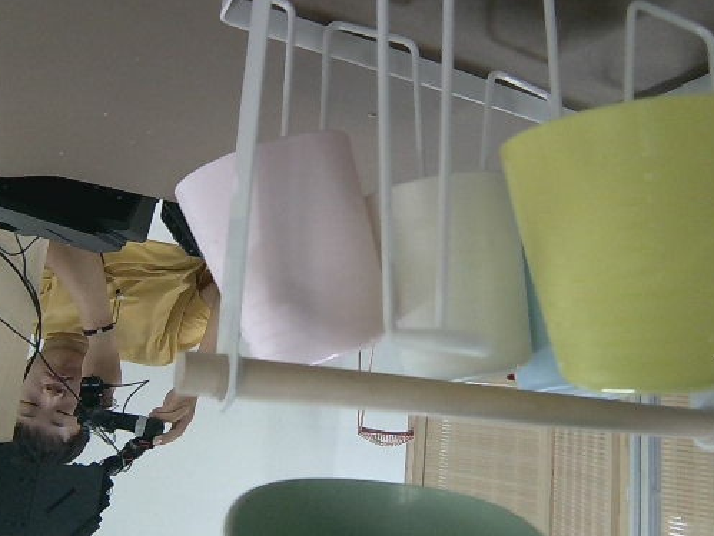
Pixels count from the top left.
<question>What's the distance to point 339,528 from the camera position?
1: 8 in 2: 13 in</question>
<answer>1: 8 in</answer>
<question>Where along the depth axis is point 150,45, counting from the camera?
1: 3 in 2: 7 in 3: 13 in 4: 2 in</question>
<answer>3: 13 in</answer>
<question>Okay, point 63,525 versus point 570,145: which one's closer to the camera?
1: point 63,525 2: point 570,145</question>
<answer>2: point 570,145</answer>
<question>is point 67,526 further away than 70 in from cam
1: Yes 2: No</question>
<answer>2: No</answer>
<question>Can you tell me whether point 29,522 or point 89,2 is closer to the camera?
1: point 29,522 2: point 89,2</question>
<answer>2: point 89,2</answer>
